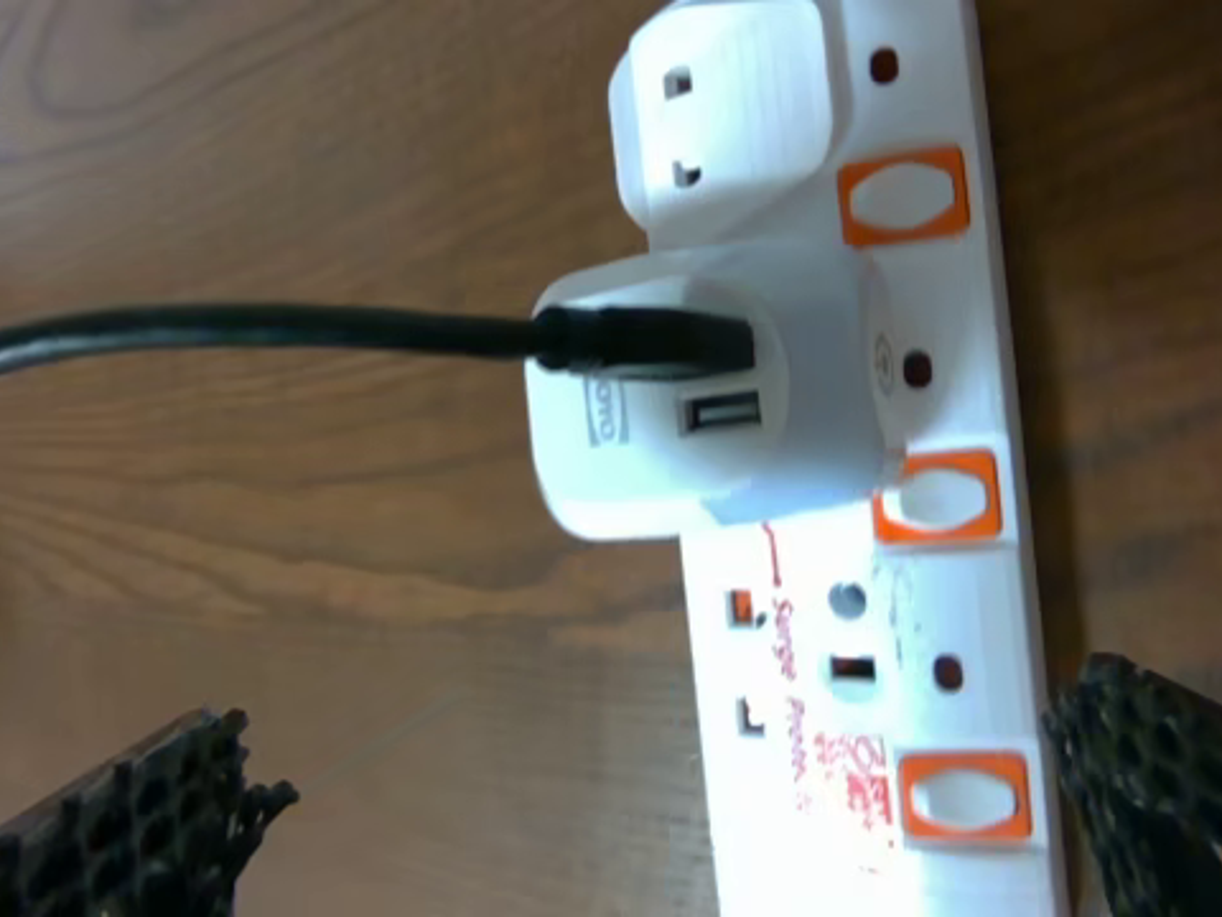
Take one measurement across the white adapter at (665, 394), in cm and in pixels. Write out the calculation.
Real span ≈ 6.4 cm
Opposite edges: (531, 409), (893, 369)
Span in the image = √((893 - 531)² + (409 - 369)²) = 364 px
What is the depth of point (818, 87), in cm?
15.0
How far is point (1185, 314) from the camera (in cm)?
14.5
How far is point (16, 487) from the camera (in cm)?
42.6
